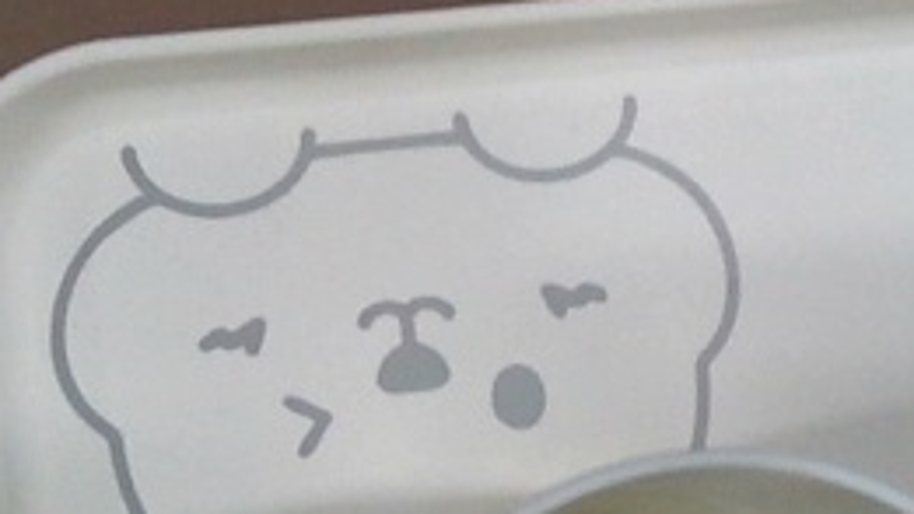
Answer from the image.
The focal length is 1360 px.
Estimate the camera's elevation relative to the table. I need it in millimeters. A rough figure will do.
208 millimetres.

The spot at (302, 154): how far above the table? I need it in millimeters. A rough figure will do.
0 millimetres.

